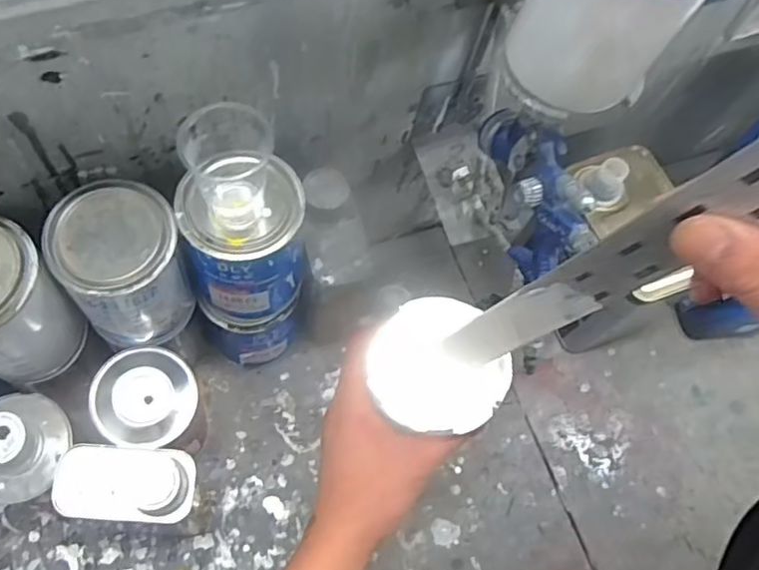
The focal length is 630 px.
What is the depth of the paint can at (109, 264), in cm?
56.8
